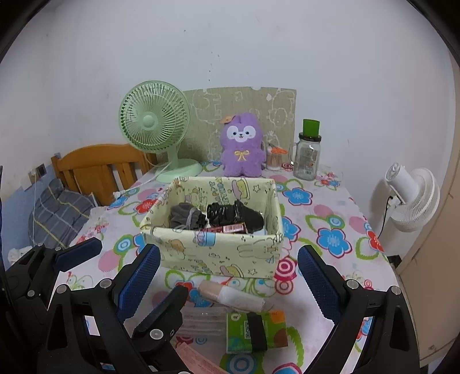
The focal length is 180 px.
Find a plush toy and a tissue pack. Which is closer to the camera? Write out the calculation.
Plush toy: at (243, 147), depth ≈ 52.5 cm
Tissue pack: at (256, 332), depth ≈ 15.9 cm
Depths: 15.9 < 52.5
Answer: tissue pack
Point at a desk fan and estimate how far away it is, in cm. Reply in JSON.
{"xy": [155, 124], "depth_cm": 41.2}
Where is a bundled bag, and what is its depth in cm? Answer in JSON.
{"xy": [233, 214], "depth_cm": 30.6}
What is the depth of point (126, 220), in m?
0.392
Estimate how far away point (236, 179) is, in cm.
33.4
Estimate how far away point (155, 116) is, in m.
0.401
